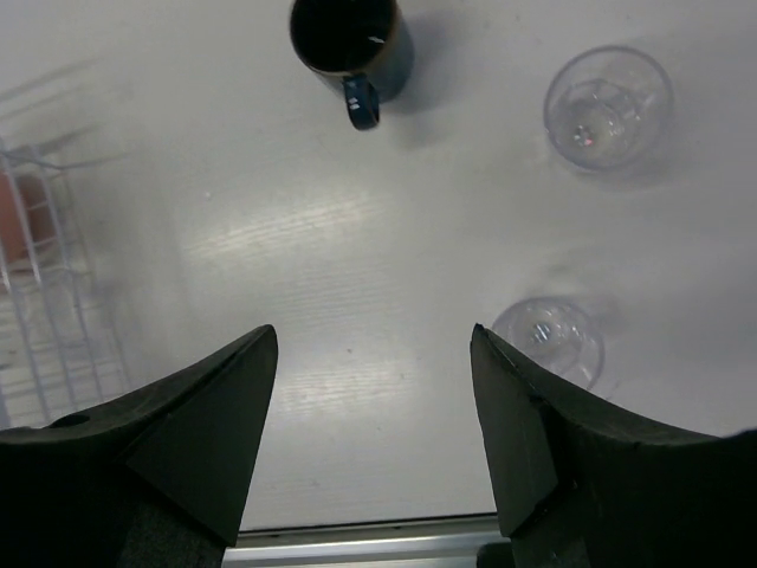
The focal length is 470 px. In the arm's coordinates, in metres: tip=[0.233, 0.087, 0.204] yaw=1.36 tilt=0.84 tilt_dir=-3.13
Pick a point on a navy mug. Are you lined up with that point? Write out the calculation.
Navy mug: pixel (353, 42)
Spot straight below the gripper: (447, 289)
Offset right in the picture ~ -0.063 m
Offset up in the picture ~ 0.172 m
Picture right, in the arm's axes = (cos(yaw), sin(yaw)) = (cos(1.36), sin(1.36)) = (0.209, 0.978)
Picture up, in the arm's axes = (-sin(yaw), cos(yaw)) = (-0.978, 0.209)
Move = offset right * picture right + offset up * picture up = -0.063 * (0.209, 0.978) + 0.172 * (-0.978, 0.209) = (-0.181, -0.026) m
Target = tip + move = (0.233, 0.087) + (-0.181, -0.026) = (0.052, 0.061) m
Length of the move = sqrt((-0.181)**2 + (-0.026)**2) = 0.183 m
Lined up (within 0.02 m)? 0.183 >= 0.02, so no
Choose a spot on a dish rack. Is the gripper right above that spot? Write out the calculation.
Dish rack: pixel (62, 357)
Spot straight below the gripper: (447, 289)
Offset right in the picture ~ -0.348 m
Offset up in the picture ~ -0.068 m
Picture right, in the arm's axes = (cos(yaw), sin(yaw)) = (cos(1.36), sin(1.36)) = (0.209, 0.978)
Picture up, in the arm's axes = (-sin(yaw), cos(yaw)) = (-0.978, 0.209)
Move = offset right * picture right + offset up * picture up = -0.348 * (0.209, 0.978) + (-0.068) * (-0.978, 0.209) = (-0.006, -0.355) m
Target = tip + move = (0.233, 0.087) + (-0.006, -0.355) = (0.227, -0.268) m
Length of the move = sqrt((-0.006)**2 + (-0.355)**2) = 0.355 m
Lined up (within 0.02 m)? 0.355 >= 0.02, so no
